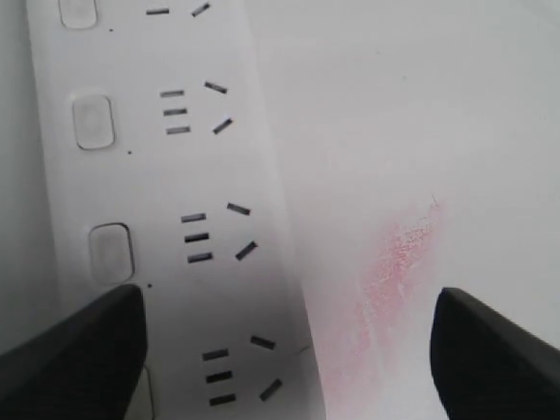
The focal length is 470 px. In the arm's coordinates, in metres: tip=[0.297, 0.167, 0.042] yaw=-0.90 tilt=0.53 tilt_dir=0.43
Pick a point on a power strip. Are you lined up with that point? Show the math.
Power strip: pixel (165, 197)
Going straight down, the gripper lands at: (276, 335)
Error right in the image: about -0.035 m
Error up in the image: about 0.041 m
Image right, in the arm's axes = (cos(yaw), sin(yaw)) = (cos(-0.90), sin(-0.90)) = (0.622, -0.783)
Image up, in the arm's axes = (-sin(yaw), cos(yaw)) = (0.783, 0.622)
Move = error right * image right + error up * image up = -0.035 * (0.622, -0.783) + 0.041 * (0.783, 0.622) = (0.010, 0.053) m
Target = tip + move = (0.297, 0.167) + (0.010, 0.053) = (0.307, 0.220) m
Distance to move = sqrt(0.010^2 + 0.053^2) = 0.054 m
Lined up (within 0.02 m)? 0.054 >= 0.02, so no
